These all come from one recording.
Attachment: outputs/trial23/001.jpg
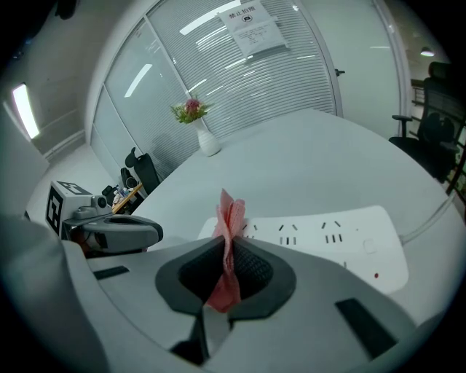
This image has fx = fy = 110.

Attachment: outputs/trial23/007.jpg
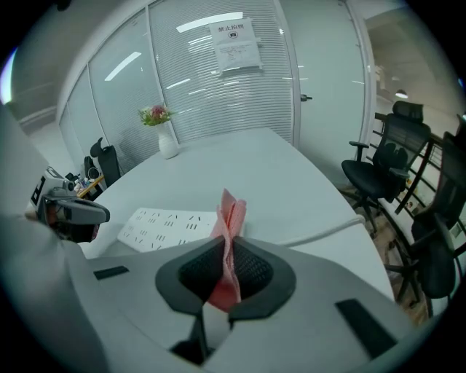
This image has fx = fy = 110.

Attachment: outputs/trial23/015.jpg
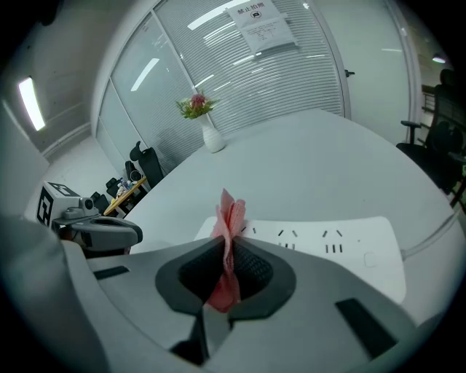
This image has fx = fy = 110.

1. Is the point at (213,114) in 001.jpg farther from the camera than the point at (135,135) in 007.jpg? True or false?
False.
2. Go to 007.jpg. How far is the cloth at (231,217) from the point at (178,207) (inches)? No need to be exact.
7
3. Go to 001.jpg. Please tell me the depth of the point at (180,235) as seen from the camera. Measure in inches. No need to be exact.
8
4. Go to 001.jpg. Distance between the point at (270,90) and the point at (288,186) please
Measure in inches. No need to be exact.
34
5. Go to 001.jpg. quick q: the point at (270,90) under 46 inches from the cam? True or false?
True.
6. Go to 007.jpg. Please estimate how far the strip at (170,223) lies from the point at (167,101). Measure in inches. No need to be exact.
45
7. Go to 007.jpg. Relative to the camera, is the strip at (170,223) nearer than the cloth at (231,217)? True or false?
False.
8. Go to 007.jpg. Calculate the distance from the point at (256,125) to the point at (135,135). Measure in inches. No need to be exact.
53
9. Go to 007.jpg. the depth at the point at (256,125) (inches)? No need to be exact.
35
